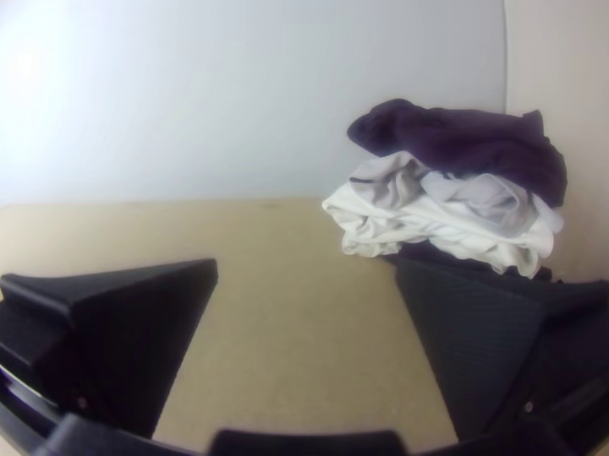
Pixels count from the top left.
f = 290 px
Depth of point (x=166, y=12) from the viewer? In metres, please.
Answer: Approx. 0.460 meters
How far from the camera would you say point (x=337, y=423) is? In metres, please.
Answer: Approx. 0.174 meters
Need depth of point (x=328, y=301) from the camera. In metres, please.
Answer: Approx. 0.297 meters
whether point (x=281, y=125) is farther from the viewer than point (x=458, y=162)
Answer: Yes
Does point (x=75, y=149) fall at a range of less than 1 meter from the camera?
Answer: Yes
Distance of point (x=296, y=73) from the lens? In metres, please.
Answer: Approx. 0.547 meters
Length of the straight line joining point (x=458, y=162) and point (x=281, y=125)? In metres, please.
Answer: Approx. 0.446 meters
